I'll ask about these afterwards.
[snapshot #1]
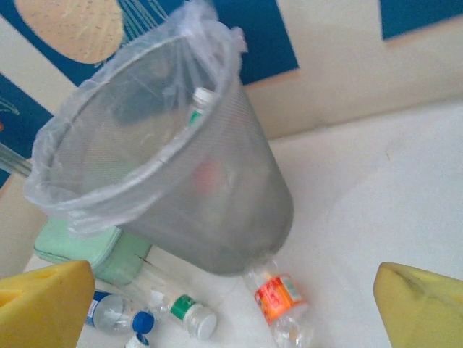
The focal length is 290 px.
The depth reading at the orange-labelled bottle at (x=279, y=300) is 34.3 cm.
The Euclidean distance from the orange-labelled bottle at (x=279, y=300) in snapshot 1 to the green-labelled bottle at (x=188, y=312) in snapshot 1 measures 13.7 cm.
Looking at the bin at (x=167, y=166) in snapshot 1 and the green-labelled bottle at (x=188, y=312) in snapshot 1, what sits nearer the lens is the bin.
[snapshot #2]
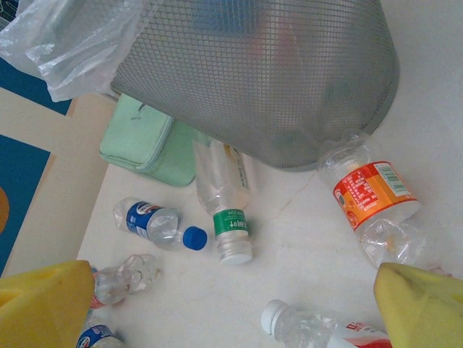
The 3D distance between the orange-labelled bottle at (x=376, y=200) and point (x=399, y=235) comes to 3.0 cm.
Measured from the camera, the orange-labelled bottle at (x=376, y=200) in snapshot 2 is 22.2 cm away.
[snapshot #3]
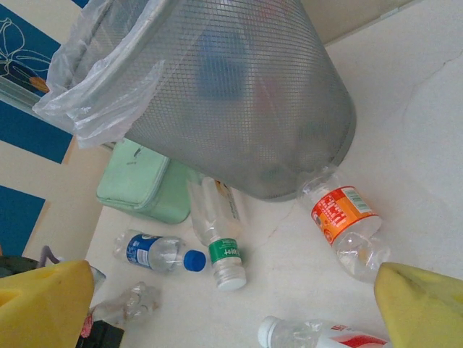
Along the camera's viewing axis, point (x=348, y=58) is 42.7 cm out.
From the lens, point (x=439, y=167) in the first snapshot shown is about 40.3 cm away.
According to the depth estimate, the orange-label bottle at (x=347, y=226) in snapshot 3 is 26.6 cm from the camera.
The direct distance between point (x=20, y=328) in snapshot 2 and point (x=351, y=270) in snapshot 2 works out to 26.8 cm.
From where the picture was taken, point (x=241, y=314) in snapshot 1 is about 41.2 cm away.
